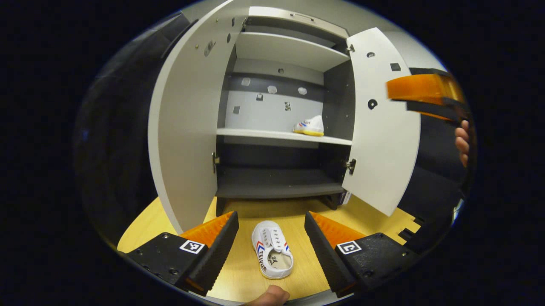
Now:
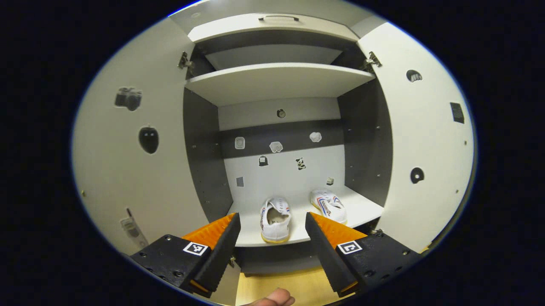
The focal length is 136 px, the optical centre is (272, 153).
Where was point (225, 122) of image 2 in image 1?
[238, 68]
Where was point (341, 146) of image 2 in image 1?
[321, 103]
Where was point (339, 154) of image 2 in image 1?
[318, 107]
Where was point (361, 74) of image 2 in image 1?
[342, 55]
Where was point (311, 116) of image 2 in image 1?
[302, 78]
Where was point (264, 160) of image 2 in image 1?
[260, 96]
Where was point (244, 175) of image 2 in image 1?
[241, 105]
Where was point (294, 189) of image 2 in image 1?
[278, 126]
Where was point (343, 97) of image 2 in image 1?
[327, 72]
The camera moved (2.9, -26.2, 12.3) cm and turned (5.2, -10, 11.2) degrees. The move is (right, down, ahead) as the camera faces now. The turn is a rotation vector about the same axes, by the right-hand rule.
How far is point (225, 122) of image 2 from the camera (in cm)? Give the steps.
In image 1: (238, 68)
Lens distortion: too large to triangulate
Depth by eye ≈ 46.7 cm
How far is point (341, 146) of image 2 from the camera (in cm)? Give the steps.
In image 1: (321, 103)
Lens distortion: too large to triangulate
Depth by eye ≈ 48.6 cm
